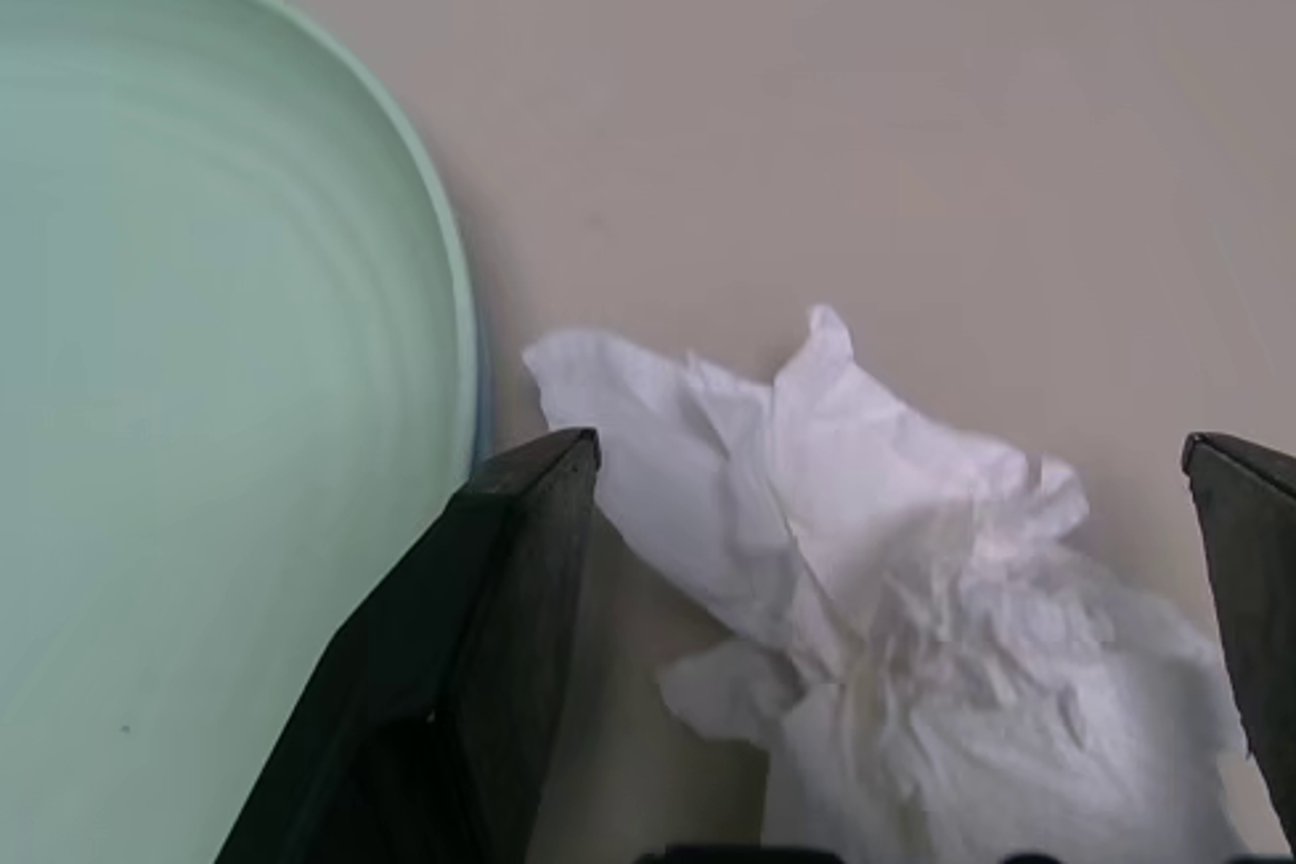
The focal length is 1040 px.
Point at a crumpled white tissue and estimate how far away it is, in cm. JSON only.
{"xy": [886, 621], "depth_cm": 12.4}
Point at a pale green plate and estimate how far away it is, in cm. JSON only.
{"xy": [184, 425], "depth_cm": 15.8}
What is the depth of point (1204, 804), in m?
0.114
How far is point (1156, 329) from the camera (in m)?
0.178
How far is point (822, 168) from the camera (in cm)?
19.4
